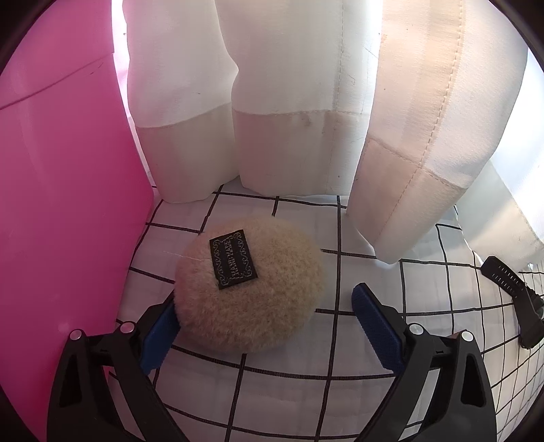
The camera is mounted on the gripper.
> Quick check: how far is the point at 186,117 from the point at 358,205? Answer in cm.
11.6 cm.
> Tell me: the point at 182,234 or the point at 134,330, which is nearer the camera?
The point at 134,330.
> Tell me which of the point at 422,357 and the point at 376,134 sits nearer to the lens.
The point at 422,357.
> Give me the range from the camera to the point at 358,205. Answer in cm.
12.2 cm.
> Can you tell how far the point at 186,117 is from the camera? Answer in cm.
9.8 cm.
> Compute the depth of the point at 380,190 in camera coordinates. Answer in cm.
9.9 cm.
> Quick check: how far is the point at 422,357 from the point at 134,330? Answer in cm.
10.8 cm.
